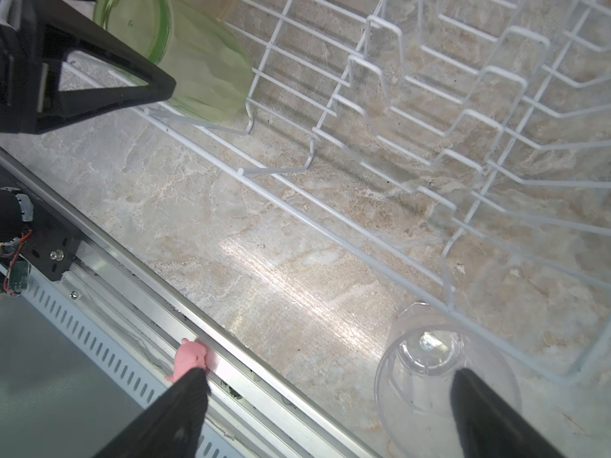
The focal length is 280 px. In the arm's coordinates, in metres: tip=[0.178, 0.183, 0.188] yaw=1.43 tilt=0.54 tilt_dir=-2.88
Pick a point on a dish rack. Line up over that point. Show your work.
Dish rack: pixel (527, 60)
Where the gripper would land: (370, 285)
Gap right in the image: about 0.134 m
Gap up in the image: about 0.183 m
Image right, in the arm's axes = (cos(yaw), sin(yaw)) = (cos(1.43), sin(1.43)) = (0.140, 0.990)
Image up, in the arm's axes = (-sin(yaw), cos(yaw)) = (-0.990, 0.140)
Move = gap right * image right + gap up * image up = 0.134 * (0.140, 0.990) + 0.183 * (-0.990, 0.140) = (-0.162, 0.158) m
Target = tip + move = (0.178, 0.183) + (-0.162, 0.158) = (0.016, 0.341) m
Length of the move = sqrt((-0.162)^2 + 0.158^2) = 0.226 m
Lined up before moving (within 0.02 m)? 0.226 >= 0.02, so no
